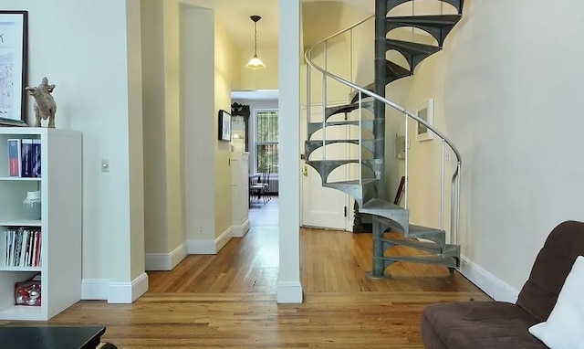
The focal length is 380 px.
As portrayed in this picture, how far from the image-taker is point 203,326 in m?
2.56

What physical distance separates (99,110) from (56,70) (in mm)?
471

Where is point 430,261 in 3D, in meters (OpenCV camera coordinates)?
(1.29, 0.81, 3.56)

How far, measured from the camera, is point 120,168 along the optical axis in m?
3.01

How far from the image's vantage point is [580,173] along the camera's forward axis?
84.1 inches

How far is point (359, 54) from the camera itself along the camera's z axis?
5742 mm

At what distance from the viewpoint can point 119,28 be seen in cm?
300

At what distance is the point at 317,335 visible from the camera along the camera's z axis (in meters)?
2.41

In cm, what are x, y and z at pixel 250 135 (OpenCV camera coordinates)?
(-127, -119, 1172)

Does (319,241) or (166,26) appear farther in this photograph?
(319,241)

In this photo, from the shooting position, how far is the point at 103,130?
9.91 feet

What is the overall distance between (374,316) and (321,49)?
4673 millimetres

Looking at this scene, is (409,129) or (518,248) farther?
(409,129)

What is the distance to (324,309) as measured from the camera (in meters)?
2.85

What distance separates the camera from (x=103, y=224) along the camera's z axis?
3.03 meters

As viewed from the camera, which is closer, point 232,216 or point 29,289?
point 29,289

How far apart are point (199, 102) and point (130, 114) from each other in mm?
1502

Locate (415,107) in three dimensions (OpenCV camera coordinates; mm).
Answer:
(1653, -897, 5105)

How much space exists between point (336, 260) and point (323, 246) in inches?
30.6

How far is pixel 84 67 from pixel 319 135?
4027mm

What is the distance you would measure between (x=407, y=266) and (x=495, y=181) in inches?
55.7

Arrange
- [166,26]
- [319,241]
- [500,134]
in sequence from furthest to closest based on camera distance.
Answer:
1. [319,241]
2. [166,26]
3. [500,134]

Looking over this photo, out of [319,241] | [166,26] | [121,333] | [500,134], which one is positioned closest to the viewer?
[121,333]
